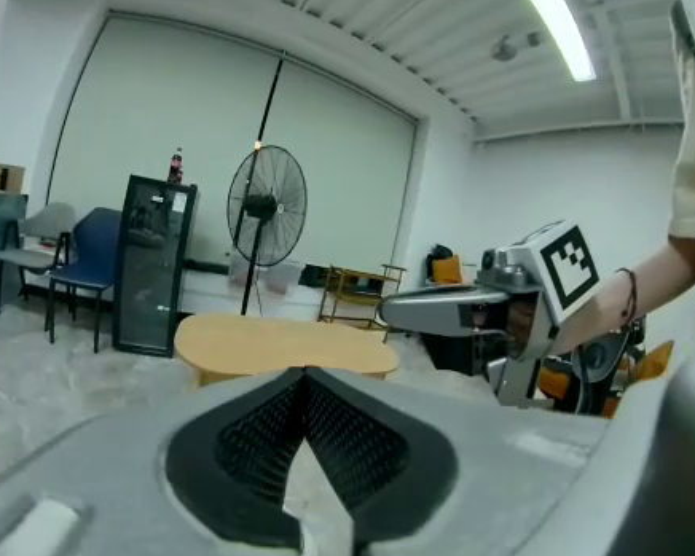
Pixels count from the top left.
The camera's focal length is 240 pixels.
Find the distance between pixel (322, 254) and the camera. Give it in m. Answer in JSON. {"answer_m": 2.37}
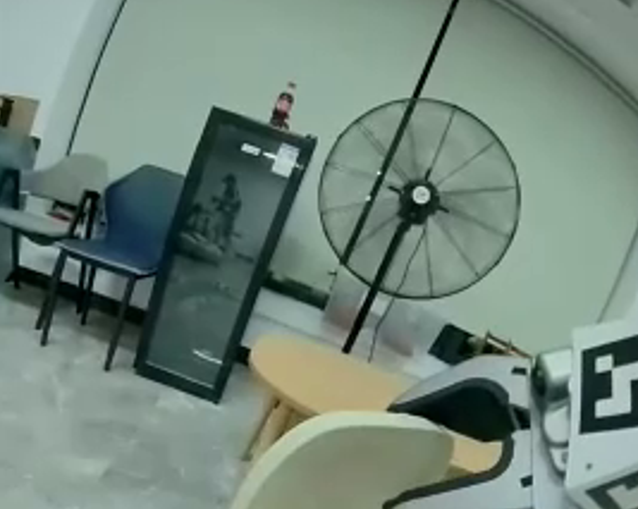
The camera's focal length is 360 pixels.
Find the distance between pixel (261, 108) and the camera. Give it in m. Answer in JSON. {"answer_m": 2.01}
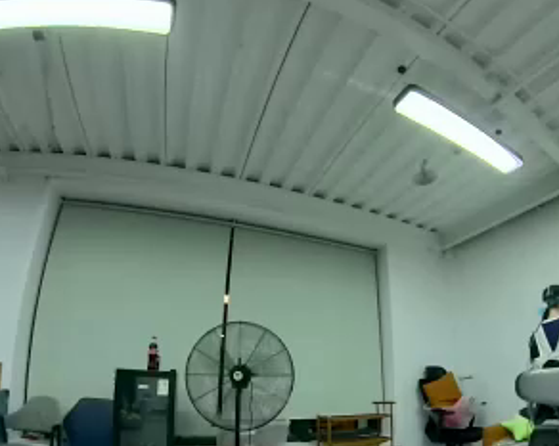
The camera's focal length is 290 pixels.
Find the distance between pixel (261, 138) and the camera. Give it in m. Answer in JSON. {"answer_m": 2.59}
